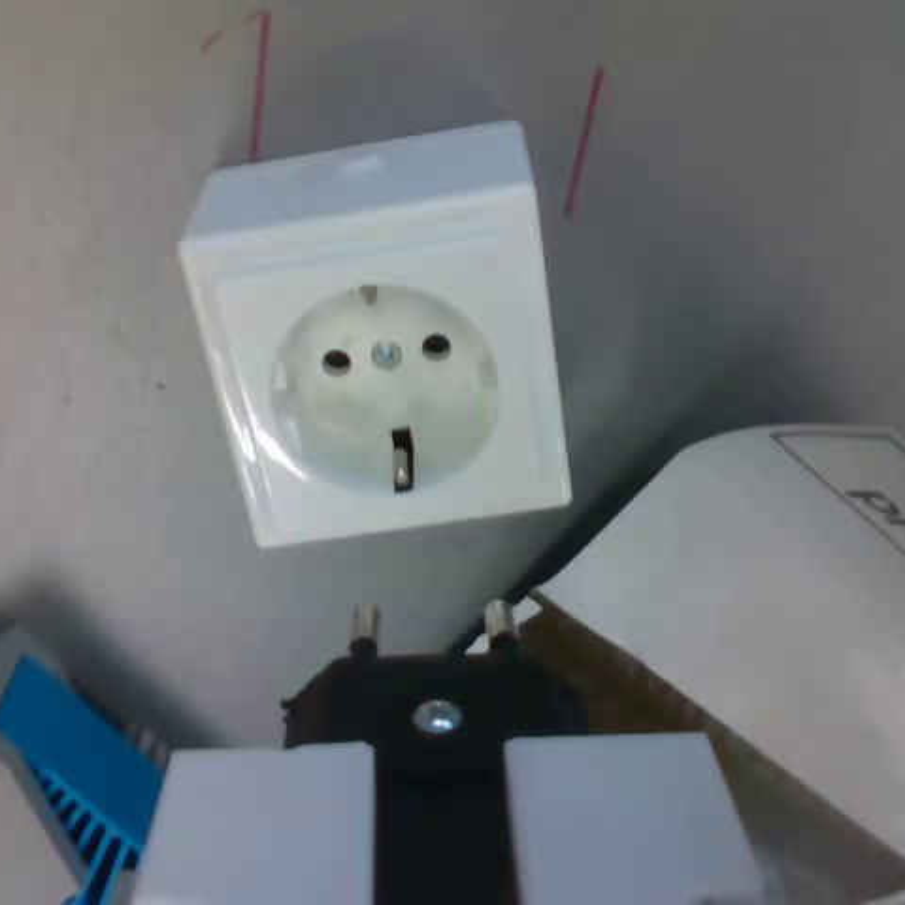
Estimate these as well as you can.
[request] Does the width of the white socket at (x=366, y=281) exceed 0.02 meters?
[reply] yes
[request] Depth of the white socket at (x=366, y=281) from the viewer?
[reply] approx. 0.188 meters
